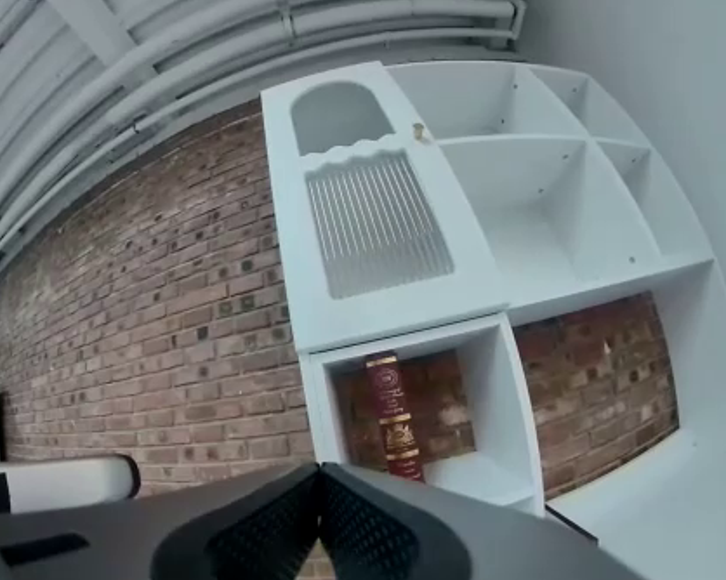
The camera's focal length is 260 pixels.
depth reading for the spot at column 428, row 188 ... 40.8 cm
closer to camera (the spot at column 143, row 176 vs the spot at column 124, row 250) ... The spot at column 124, row 250
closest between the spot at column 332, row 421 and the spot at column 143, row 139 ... The spot at column 332, row 421
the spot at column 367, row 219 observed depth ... 40.4 cm
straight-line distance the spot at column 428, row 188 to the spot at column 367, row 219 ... 10.8 cm
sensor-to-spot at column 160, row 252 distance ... 80.2 cm
